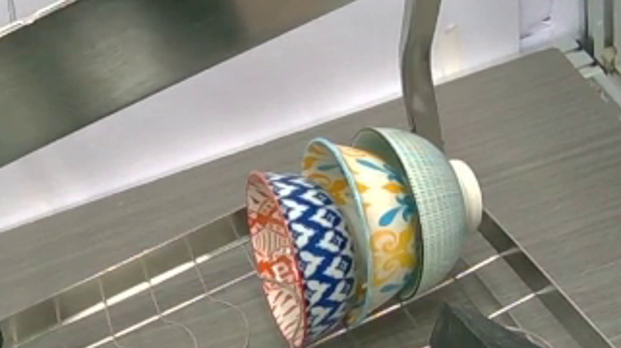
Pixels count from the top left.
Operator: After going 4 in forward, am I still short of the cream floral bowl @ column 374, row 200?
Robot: Yes
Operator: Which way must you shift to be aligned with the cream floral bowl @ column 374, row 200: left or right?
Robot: right
